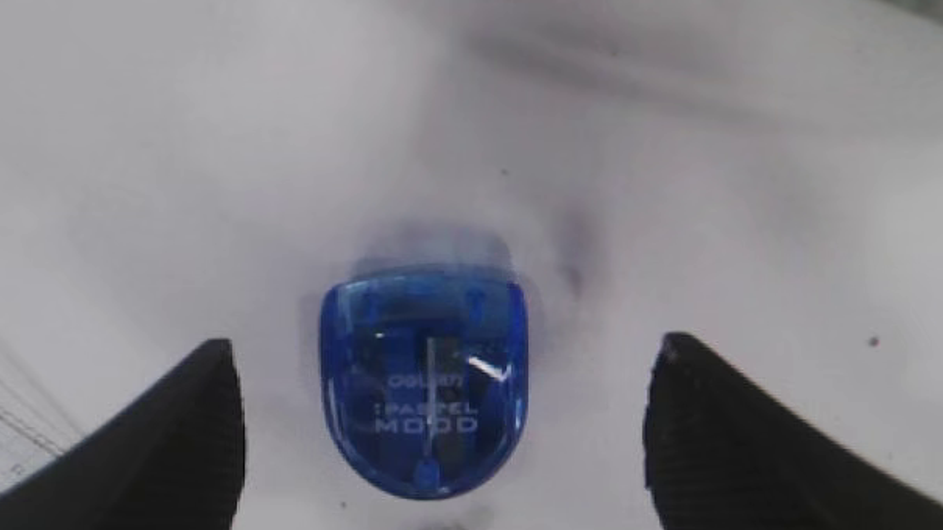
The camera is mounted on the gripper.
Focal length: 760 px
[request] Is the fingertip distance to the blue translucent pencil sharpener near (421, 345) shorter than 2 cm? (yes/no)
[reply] Yes
